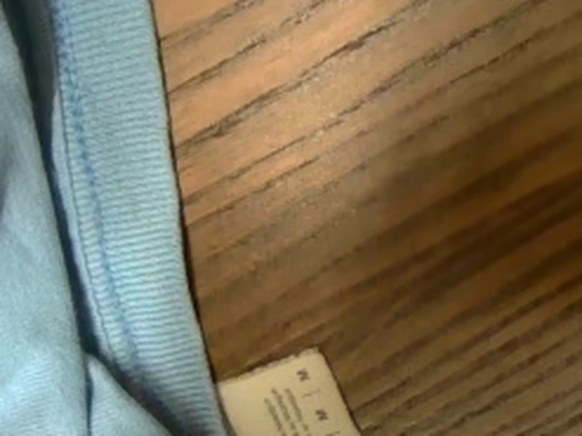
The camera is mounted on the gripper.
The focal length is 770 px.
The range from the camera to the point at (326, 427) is 5.8 inches.
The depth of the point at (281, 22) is 5.5 inches.
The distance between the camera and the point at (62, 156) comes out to 5.7 inches.
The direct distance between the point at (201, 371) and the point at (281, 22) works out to 2.6 inches.
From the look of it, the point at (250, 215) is 5.7 inches from the camera.
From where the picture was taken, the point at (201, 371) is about 5.8 inches away.
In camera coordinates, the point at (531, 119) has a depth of 5.2 inches.
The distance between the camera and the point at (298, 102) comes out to 5.5 inches.
